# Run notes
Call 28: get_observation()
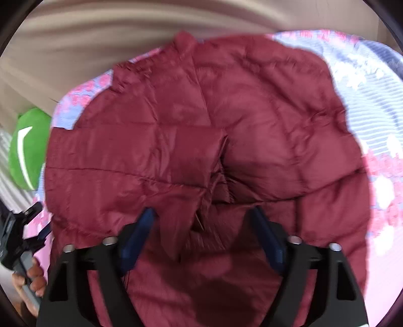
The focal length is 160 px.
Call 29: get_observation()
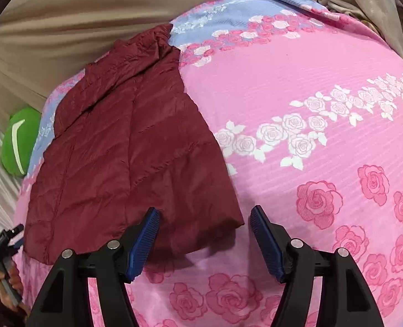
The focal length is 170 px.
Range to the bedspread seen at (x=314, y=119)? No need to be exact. about 5 inches
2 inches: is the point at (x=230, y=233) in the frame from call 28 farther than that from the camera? yes
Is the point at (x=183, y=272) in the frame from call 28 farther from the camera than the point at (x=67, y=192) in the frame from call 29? no
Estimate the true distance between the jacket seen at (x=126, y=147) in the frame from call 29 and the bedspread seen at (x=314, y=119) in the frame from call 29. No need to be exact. about 7 inches
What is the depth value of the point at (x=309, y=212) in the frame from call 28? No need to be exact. about 4 inches
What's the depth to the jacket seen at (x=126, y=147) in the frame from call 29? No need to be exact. about 6 inches
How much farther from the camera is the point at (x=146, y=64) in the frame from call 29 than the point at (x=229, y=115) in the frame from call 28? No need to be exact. 5 inches
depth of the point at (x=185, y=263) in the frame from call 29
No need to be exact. about 4 inches
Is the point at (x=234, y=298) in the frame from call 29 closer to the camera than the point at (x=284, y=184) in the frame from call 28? yes
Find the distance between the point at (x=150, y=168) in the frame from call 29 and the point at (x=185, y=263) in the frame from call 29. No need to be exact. about 3 inches
